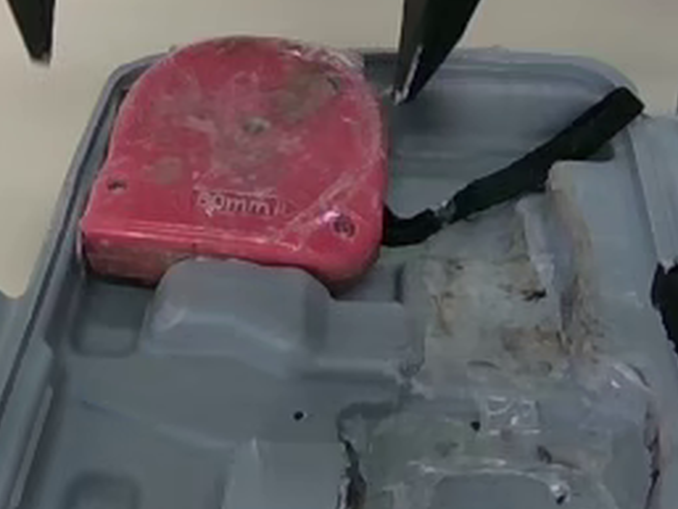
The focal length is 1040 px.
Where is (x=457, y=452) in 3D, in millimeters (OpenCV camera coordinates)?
(20, 34, 183)

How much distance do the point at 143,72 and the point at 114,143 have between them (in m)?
0.036

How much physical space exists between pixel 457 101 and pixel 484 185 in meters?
0.026

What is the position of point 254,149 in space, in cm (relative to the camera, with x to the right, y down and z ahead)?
(-1.8, -2.2, 21.3)

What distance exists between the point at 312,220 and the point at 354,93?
0.034m

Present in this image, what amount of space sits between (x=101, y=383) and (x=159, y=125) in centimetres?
5.7

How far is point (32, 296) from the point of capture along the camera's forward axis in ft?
0.643

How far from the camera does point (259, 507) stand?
170 mm

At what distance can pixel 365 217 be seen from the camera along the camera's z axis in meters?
0.206

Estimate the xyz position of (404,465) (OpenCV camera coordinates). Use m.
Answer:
(0.010, 0.036, 0.181)

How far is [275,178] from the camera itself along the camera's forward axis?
20.9cm

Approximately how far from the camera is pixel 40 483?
17.7 centimetres

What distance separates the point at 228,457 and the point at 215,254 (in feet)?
0.137

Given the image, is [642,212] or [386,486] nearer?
[386,486]

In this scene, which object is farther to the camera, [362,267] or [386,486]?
[362,267]

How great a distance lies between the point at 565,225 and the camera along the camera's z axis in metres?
0.213

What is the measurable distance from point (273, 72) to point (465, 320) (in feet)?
0.223

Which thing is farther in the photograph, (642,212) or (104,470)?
(642,212)

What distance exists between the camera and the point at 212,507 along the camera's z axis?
0.175 meters

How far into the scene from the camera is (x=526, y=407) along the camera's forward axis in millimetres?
189

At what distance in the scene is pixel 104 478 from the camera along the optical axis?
179mm
